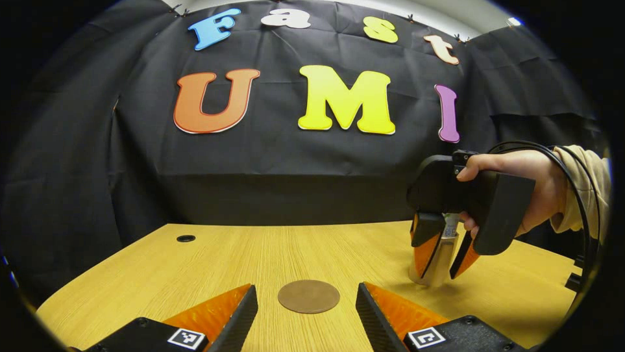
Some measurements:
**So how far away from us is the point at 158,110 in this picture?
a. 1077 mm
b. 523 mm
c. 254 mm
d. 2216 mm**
b

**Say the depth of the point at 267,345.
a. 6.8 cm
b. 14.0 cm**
b

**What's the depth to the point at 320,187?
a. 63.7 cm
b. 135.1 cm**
a

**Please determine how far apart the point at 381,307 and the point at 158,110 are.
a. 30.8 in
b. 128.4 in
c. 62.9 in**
a

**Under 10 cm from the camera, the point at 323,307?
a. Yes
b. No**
b

